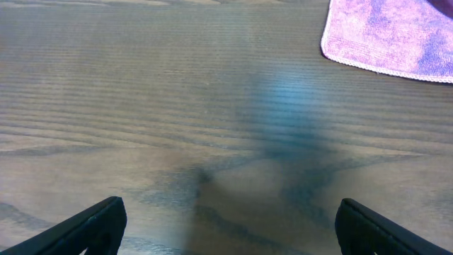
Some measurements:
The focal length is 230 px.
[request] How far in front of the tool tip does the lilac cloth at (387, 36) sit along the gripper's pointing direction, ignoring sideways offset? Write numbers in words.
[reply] Seventeen centimetres.
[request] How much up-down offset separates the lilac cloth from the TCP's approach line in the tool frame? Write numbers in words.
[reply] Up five centimetres.
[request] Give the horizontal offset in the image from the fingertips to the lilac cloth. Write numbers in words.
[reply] Right sixteen centimetres.
